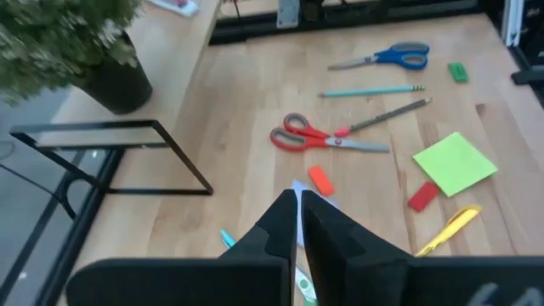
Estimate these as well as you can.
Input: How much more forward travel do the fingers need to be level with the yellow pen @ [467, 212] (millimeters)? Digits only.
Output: 212
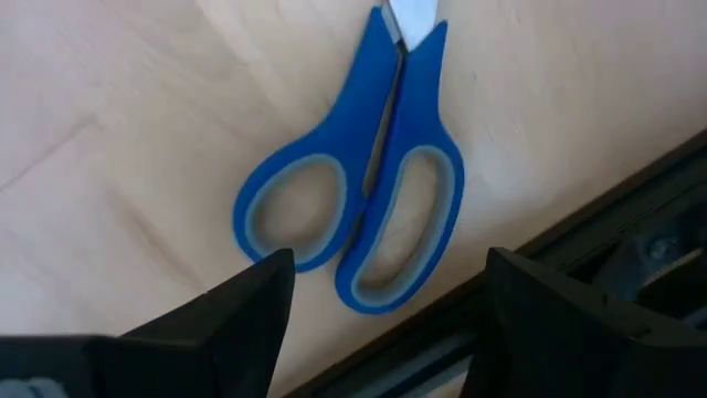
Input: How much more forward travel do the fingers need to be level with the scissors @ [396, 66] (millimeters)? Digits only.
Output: 27
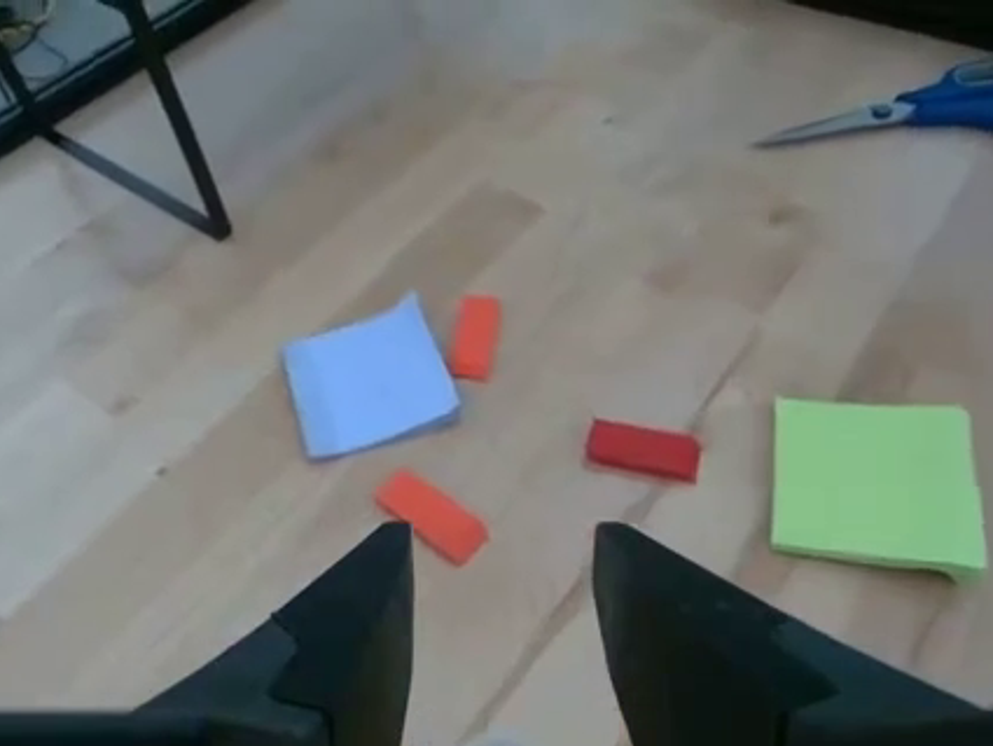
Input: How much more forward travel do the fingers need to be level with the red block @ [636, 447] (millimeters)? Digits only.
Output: 220
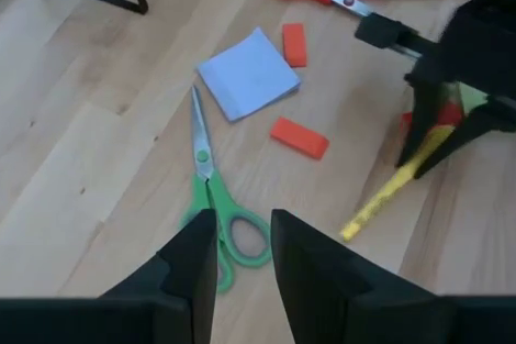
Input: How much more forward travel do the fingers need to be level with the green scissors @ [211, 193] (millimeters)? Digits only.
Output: 186
